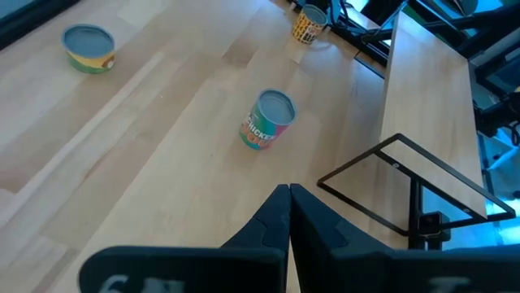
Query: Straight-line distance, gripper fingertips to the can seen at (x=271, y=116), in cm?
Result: 28.6 centimetres.
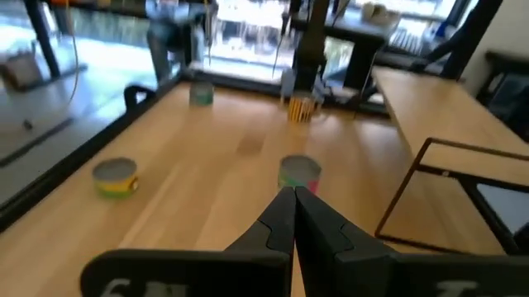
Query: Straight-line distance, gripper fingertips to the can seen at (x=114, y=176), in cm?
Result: 38.2 centimetres.
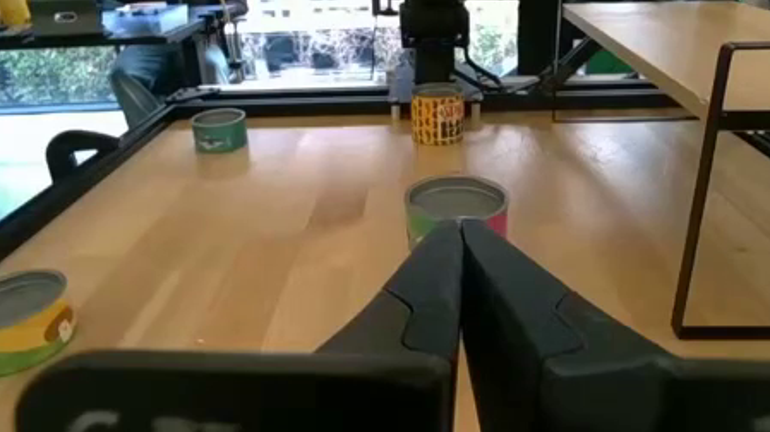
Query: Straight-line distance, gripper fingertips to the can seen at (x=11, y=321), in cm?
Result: 33.8 centimetres.
